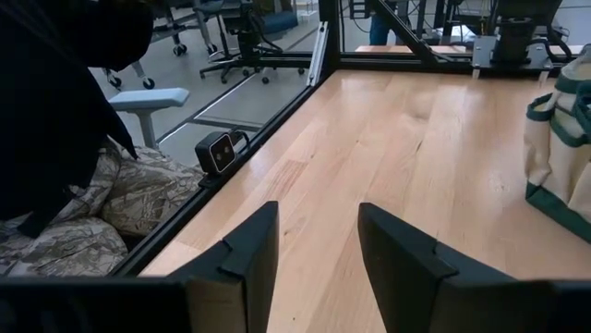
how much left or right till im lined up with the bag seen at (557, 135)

Roughly 23.6 cm to the right.

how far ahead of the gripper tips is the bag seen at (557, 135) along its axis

17.6 cm ahead.

